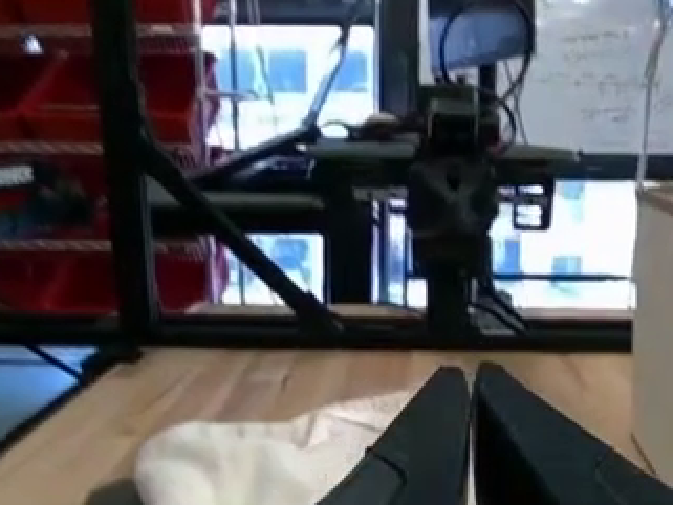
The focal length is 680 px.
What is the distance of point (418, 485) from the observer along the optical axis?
0.212ft

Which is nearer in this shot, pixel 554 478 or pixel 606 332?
pixel 554 478

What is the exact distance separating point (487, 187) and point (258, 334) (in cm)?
31.9

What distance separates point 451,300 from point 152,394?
32.1cm

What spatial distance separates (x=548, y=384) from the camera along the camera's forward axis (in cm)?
63.9

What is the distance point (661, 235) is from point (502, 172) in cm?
19.9

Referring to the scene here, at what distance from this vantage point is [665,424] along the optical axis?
431mm

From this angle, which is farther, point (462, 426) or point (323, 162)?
point (323, 162)

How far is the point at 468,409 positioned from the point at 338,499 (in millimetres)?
30

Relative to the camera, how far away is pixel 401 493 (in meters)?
0.064

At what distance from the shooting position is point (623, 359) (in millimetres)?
695

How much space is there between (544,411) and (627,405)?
567mm

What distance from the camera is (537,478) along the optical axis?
0.066 m

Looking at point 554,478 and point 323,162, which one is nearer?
point 554,478

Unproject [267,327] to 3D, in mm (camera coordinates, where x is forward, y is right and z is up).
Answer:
(770, -75, -85)

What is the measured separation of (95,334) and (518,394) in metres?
0.722

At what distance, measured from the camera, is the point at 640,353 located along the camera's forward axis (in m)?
0.484

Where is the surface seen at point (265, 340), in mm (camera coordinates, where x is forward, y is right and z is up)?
(761, -77, -98)

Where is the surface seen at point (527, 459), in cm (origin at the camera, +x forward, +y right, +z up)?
(7.0, 2.0, -2.2)

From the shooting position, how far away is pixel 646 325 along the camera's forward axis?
465 mm

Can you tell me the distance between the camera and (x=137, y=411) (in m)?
0.605
